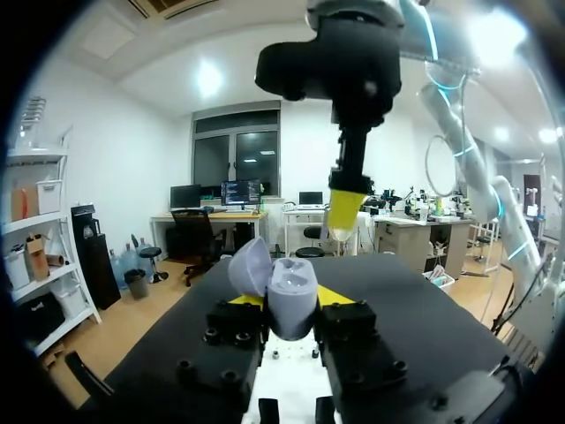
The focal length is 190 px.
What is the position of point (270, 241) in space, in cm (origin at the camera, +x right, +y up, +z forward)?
(-30.7, -38.6, 280.0)

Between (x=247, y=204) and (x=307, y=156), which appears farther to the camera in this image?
(x=307, y=156)

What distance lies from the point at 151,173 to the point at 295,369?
2961 mm

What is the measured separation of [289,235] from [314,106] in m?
2.141

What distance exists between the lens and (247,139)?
2908mm

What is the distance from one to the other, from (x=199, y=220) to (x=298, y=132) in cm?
202.8

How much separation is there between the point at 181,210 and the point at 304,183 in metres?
1.819

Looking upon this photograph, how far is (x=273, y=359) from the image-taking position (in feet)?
0.719

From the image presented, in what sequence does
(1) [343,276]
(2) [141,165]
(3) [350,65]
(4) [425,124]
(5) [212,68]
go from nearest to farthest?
(3) [350,65] → (1) [343,276] → (5) [212,68] → (2) [141,165] → (4) [425,124]

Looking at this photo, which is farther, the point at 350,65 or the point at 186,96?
the point at 186,96

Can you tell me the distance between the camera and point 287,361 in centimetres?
21.4

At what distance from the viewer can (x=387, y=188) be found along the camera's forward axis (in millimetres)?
2657

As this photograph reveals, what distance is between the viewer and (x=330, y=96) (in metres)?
0.123

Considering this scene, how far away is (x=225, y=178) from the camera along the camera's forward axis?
9.859 ft

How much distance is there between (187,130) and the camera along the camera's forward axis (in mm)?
2816

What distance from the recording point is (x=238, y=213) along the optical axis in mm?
2269

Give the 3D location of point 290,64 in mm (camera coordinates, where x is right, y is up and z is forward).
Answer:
(0, 108, 100)

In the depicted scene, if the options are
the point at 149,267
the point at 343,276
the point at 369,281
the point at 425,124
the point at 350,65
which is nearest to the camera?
the point at 350,65

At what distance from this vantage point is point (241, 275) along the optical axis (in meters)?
0.093

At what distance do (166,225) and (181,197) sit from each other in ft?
1.864

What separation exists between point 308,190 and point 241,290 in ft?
9.214

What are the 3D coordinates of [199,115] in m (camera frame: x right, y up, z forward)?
(-1.699, 1.868, 2.771)
